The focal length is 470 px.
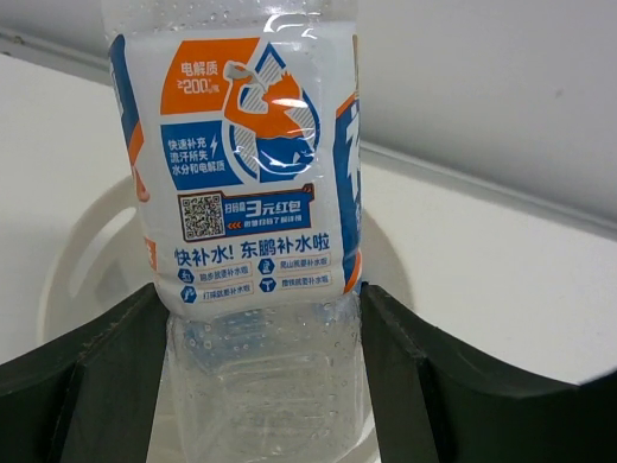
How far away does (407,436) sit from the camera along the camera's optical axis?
96 millimetres

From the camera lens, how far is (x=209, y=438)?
0.144 m

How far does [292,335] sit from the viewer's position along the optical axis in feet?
0.433

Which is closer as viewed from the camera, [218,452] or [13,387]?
[13,387]

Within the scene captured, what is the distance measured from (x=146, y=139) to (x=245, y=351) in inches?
2.53

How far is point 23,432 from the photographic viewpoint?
0.063m

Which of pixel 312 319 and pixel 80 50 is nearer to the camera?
pixel 312 319

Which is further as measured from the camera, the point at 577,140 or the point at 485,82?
the point at 577,140

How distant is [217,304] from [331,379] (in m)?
0.046

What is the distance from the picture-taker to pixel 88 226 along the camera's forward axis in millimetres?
236

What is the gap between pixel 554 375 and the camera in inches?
20.89

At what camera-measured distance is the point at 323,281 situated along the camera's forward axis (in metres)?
0.122

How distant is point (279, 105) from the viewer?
0.107 meters

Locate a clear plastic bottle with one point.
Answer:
(247, 190)

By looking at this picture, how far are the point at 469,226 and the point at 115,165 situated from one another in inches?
16.95

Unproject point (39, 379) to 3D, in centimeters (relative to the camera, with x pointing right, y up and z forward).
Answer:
(-4.3, -2.4, 7.2)

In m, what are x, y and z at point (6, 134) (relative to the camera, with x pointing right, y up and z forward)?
(-0.333, 0.107, 0.495)

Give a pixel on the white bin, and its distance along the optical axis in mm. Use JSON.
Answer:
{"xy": [81, 261], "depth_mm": 241}

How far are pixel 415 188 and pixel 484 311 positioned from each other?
171mm
